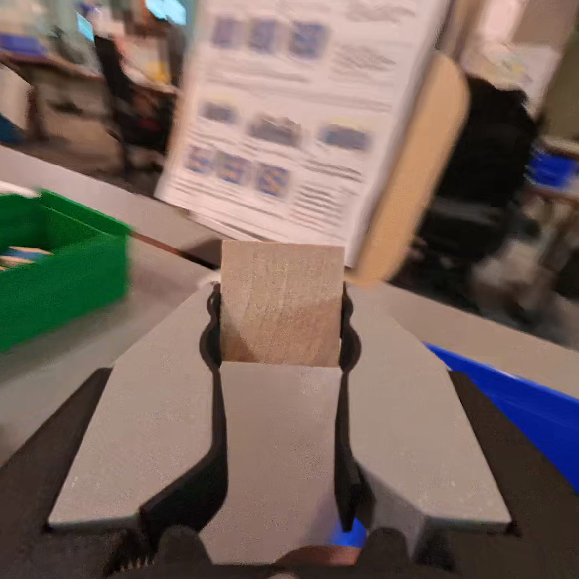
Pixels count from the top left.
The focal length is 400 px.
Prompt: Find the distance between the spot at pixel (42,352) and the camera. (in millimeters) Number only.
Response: 438

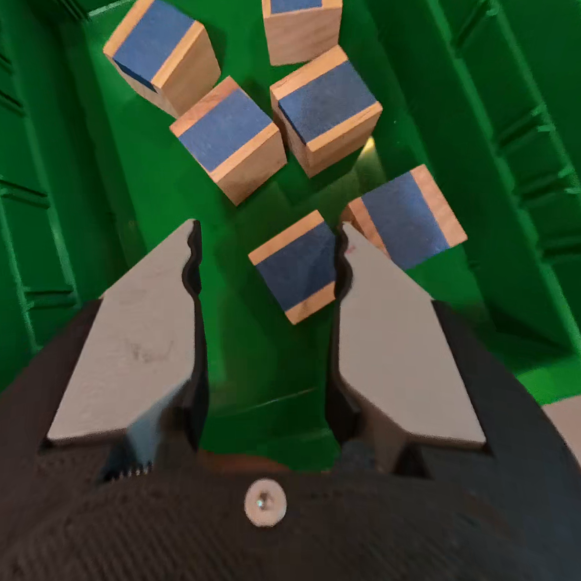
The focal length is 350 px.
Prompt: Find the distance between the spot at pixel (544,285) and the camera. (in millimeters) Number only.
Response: 150

